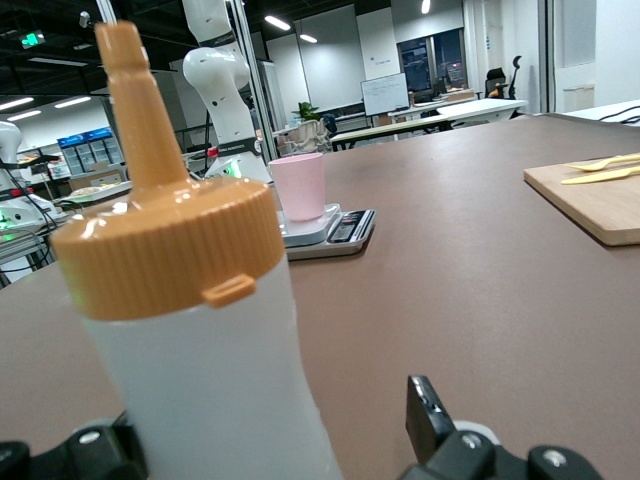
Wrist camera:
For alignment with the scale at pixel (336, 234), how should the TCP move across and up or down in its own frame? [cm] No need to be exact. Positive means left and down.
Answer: [-3, -3]
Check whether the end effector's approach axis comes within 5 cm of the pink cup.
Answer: No
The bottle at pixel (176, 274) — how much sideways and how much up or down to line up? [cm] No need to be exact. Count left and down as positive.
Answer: [2, -6]
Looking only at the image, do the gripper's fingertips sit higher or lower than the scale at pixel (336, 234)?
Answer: Lower
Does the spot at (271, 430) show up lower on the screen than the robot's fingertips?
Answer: Yes
